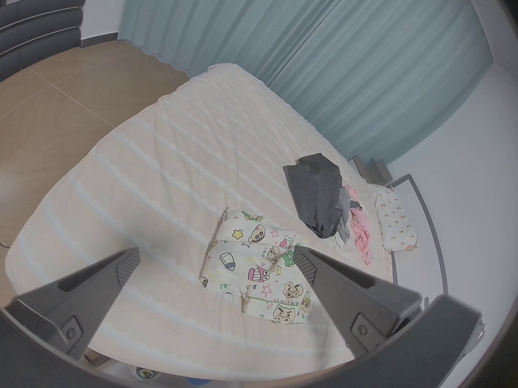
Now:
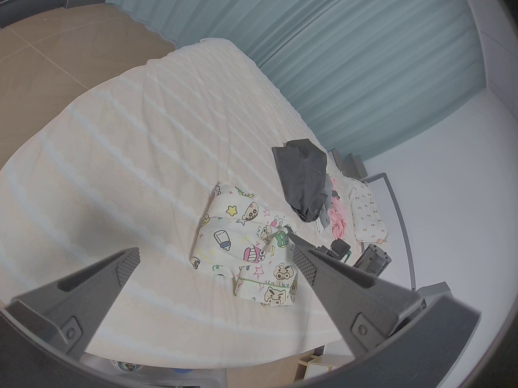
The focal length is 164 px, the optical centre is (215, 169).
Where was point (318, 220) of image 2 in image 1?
[336, 235]
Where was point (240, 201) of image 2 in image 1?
[246, 224]
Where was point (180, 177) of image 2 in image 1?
[190, 205]
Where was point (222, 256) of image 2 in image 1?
[228, 276]
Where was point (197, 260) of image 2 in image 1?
[205, 279]
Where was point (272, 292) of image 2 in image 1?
[281, 310]
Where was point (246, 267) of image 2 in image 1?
[253, 286]
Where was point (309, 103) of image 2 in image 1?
[322, 113]
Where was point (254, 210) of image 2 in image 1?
[260, 233]
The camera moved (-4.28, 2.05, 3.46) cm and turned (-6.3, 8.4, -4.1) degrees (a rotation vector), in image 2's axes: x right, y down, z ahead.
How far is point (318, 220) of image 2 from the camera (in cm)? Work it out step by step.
In image 1: (336, 235)
Lens distortion: too large to triangulate
Depth ≈ 60.6 cm
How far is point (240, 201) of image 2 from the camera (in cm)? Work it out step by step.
In image 1: (246, 224)
Lens distortion: small
Corrected for the turn = (246, 224) rotated by (6.3, -8.4, 4.1) degrees = (218, 205)
Shift in x = 218 - 240 = -22 px
Pixels from centre = 218 - 215 = 3 px
Depth = (focal length · move right - pixels from centre · move ahead) / shift = (164 · (-4.28) - 3 · 3.46) / (-22) = (-701.92 - 10.38) / (-22) = -712.3 / (-22) = 32.4 cm
